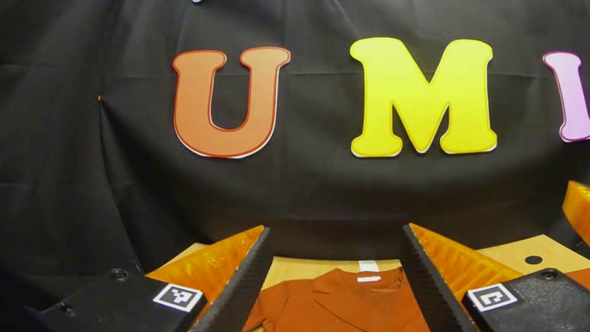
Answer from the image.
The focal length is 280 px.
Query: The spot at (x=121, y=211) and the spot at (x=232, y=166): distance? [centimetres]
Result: Roughly 45.2 cm in a straight line.
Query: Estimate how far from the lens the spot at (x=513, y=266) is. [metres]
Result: The camera is 0.502 m from the spot at (x=513, y=266).
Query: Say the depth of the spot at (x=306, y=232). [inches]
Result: 26.3 in.
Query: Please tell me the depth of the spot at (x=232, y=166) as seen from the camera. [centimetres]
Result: About 65.0 cm from the camera.
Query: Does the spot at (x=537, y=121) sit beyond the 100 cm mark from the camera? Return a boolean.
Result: false
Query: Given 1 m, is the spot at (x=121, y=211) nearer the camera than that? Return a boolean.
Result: true
